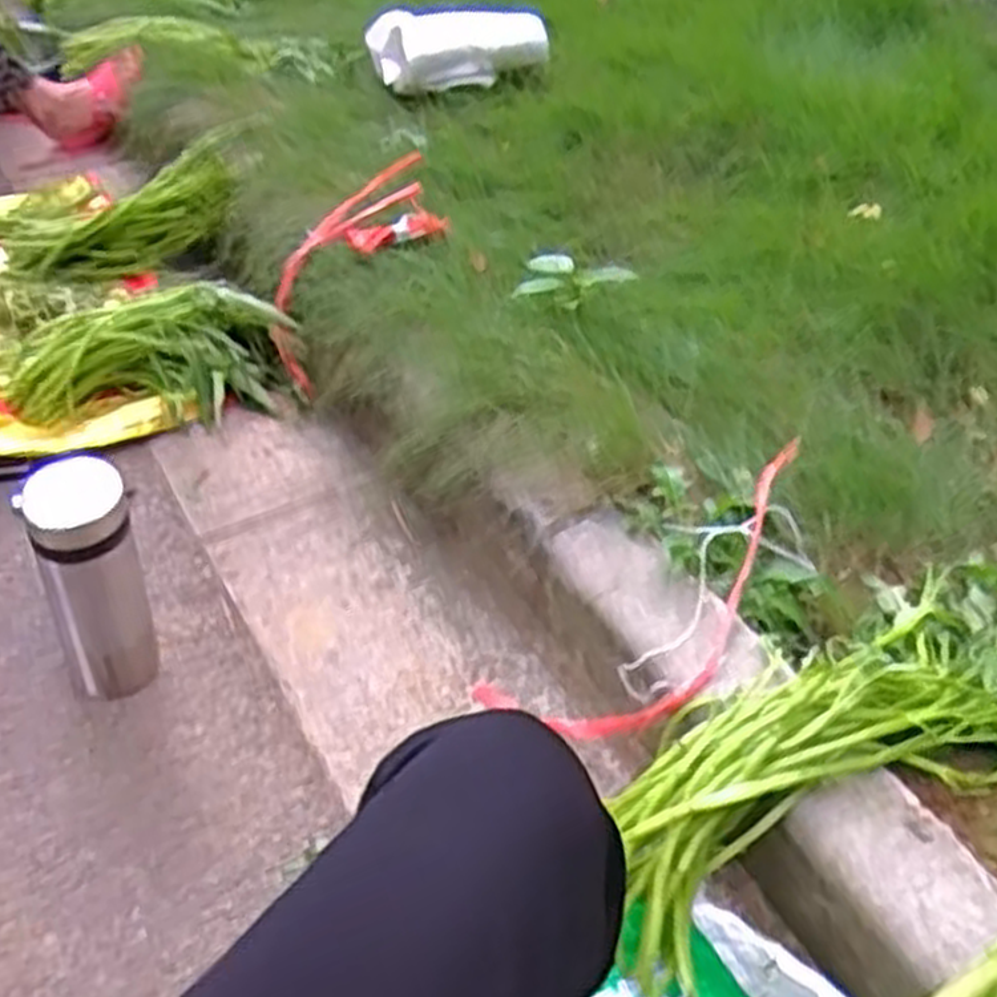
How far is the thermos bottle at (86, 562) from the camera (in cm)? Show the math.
Opposite edges: (55, 460), (133, 693)
Physical size ~ 22.8 cm
Apparent size = sqrt((133 - 55)**2 + (693 - 460)**2) = 246 px
Focal length ~ 1070 px
Distance = focal length * physical size / apparent size = 1070 * 22.8 / 246 = 99.2 cm
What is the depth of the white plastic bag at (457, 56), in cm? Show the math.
Opposite edges: (368, 51), (549, 47)
Physical size ~ 31.8 cm
Apparent size = sqrt((549 - 368)**2 + (51 - 47)**2) = 181 px
Distance = focal length * physical size / apparent size = 1070 * 31.8 / 181 = 188.0 cm
